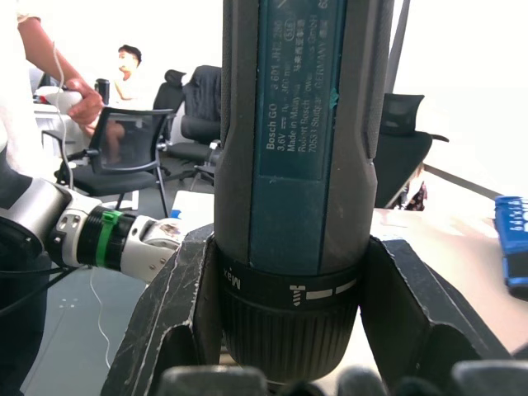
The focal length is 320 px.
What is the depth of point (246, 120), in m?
0.065
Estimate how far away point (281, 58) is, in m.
0.061
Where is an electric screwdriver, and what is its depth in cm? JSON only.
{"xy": [305, 65], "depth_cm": 6.1}
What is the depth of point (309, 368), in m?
0.083
